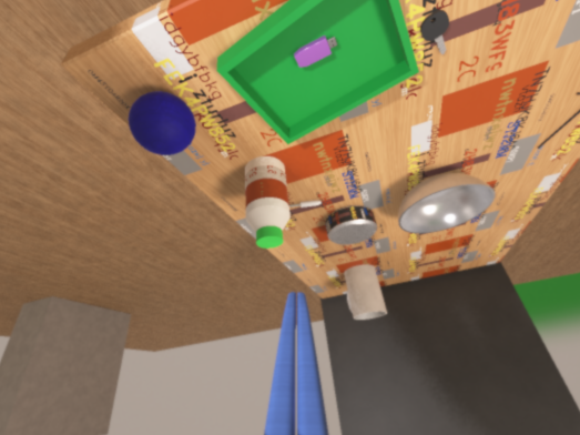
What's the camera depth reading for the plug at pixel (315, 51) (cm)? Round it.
The plug at pixel (315, 51) sits about 24 cm away.
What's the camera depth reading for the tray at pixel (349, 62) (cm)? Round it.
The tray at pixel (349, 62) sits about 25 cm away.
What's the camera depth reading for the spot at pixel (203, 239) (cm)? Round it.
The spot at pixel (203, 239) sits about 200 cm away.
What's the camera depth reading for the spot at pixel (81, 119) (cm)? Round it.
The spot at pixel (81, 119) sits about 109 cm away.
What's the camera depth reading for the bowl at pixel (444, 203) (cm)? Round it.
The bowl at pixel (444, 203) sits about 47 cm away.
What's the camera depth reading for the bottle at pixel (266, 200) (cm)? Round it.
The bottle at pixel (266, 200) sits about 32 cm away.
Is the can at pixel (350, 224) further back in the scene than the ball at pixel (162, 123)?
Yes
